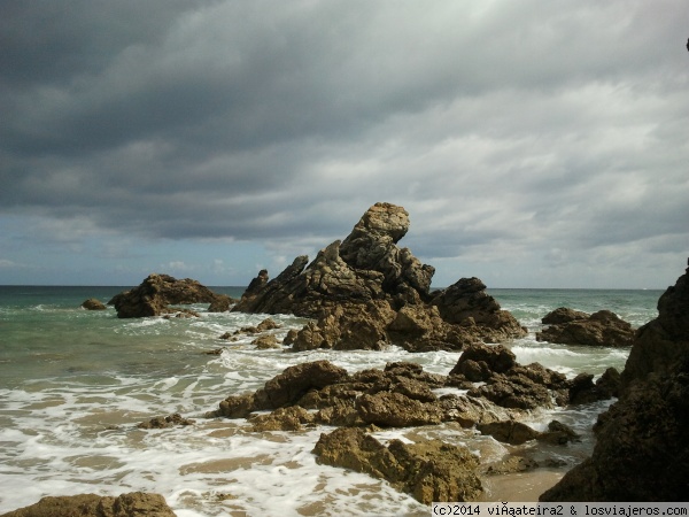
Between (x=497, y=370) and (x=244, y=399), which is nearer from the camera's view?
(x=244, y=399)

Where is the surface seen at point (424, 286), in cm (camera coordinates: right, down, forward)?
(643, 227, 3706)

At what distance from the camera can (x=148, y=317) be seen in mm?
38438

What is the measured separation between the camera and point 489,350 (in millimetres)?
11961

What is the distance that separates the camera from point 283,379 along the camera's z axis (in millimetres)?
10133

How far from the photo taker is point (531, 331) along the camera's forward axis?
1115 inches

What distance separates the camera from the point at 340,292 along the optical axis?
38.0 m

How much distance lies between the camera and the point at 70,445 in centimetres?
761

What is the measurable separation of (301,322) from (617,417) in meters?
30.0

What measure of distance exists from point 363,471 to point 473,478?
1.39 metres

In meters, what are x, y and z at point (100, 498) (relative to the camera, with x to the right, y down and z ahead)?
(-2.52, 2.47, 4.75)

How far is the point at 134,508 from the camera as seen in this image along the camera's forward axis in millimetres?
4422

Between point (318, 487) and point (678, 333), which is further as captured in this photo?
point (678, 333)

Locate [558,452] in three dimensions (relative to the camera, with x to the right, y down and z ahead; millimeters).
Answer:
(3223, 2912, 6926)

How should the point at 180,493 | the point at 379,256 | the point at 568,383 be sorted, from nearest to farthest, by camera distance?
the point at 180,493, the point at 568,383, the point at 379,256

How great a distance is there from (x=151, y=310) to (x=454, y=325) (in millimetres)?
26864

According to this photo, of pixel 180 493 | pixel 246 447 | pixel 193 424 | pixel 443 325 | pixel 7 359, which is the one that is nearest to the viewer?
pixel 180 493

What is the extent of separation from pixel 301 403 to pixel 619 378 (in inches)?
281

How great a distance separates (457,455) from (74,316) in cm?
4124

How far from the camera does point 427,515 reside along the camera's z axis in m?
4.95

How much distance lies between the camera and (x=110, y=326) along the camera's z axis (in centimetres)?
3000

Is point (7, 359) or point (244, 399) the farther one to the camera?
point (7, 359)

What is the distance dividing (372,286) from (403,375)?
26.8m
